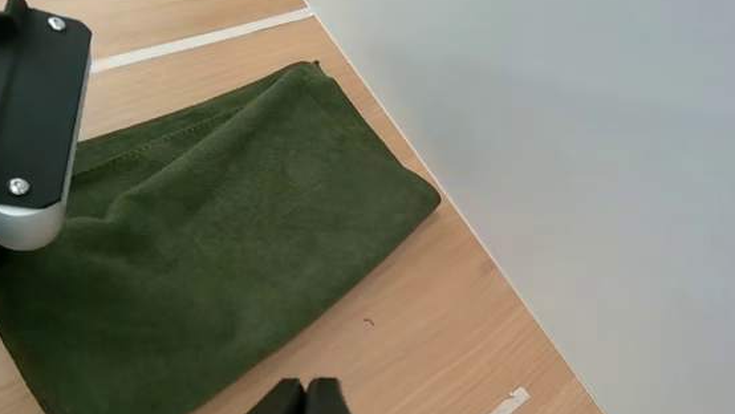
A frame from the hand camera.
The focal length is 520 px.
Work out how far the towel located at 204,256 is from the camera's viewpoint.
Its depth is about 0.396 m.

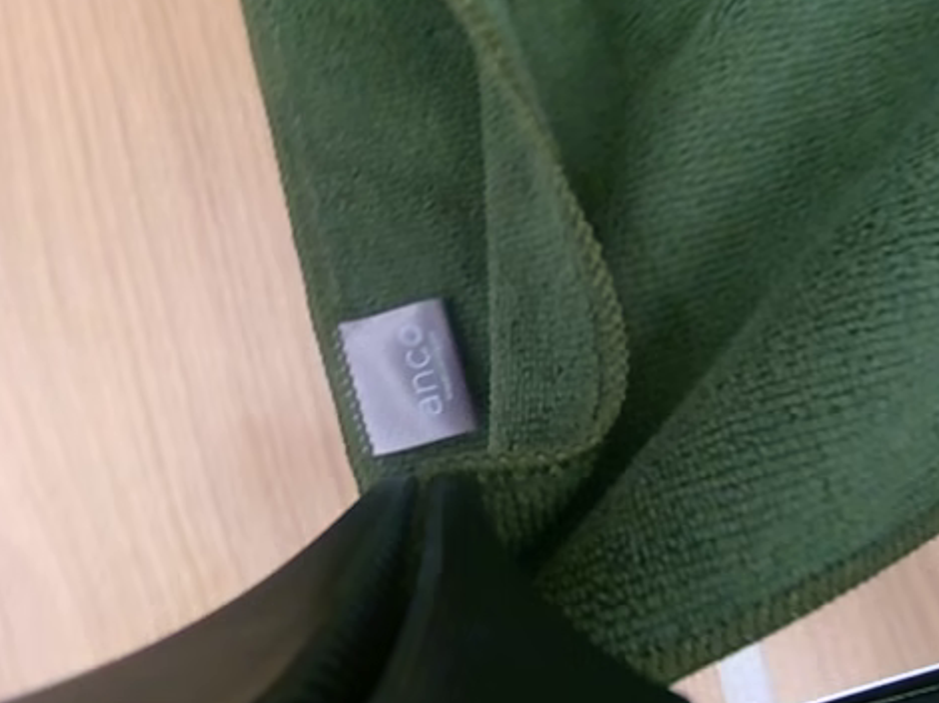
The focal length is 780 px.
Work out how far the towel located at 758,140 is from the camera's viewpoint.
Its depth is about 0.191 m.

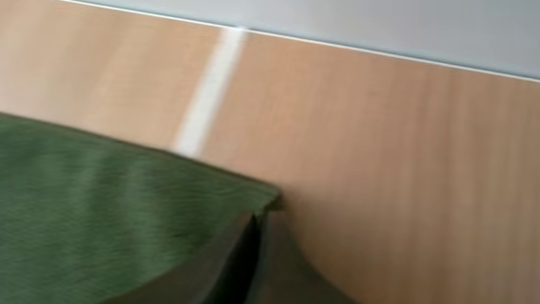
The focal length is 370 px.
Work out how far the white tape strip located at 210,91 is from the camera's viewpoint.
Its depth is about 0.170 m.

